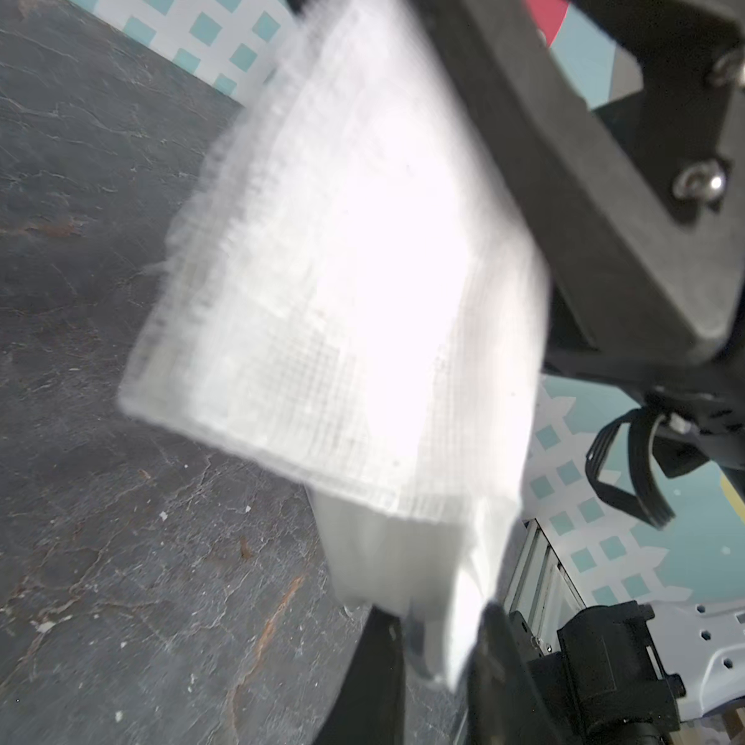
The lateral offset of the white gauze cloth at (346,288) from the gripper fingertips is 0.012 metres to the left.
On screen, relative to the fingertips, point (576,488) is higher.
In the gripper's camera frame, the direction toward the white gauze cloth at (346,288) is up.
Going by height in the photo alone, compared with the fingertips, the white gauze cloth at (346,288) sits higher.
